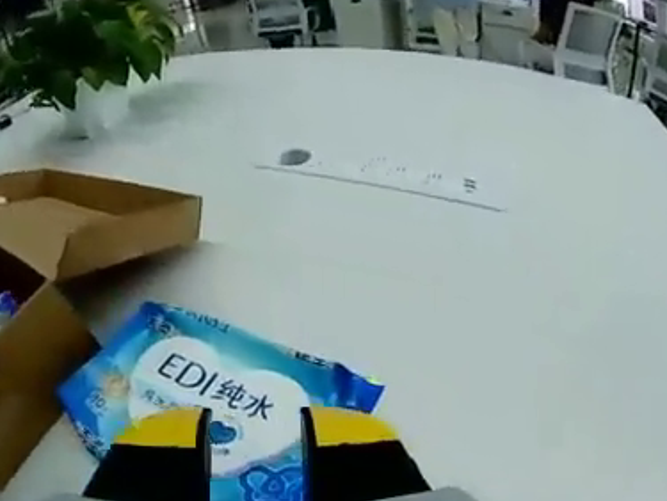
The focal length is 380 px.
Q: Find out if the surface at (285, 80) is farther than 2 m from the camera
A: No
Q: What's the camera's distance to the surface at (136, 98) (meters)? No need to be exact.
A: Roughly 0.75 m
Q: Would you say the surface at (4, 159) is behind the surface at (534, 55), depth-wise, from the camera's view?
A: No
Q: The surface at (456, 244) — depth (meters)? No need to be exact.
A: Roughly 0.33 m
Q: Is the surface at (139, 373) or is the surface at (219, 55) the farther one from the camera?
A: The surface at (219, 55)
Q: Compute the norm of the vector from the surface at (139, 373) to the surface at (4, 159). (in meters) No need to be exact.
A: Roughly 0.83 m
